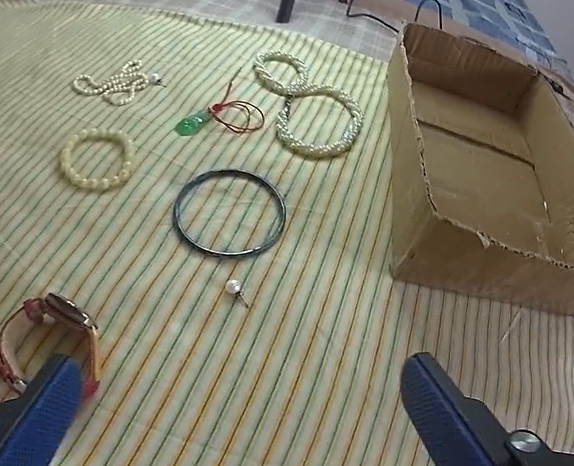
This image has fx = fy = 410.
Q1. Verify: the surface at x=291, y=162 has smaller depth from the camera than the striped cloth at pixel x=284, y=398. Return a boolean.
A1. False

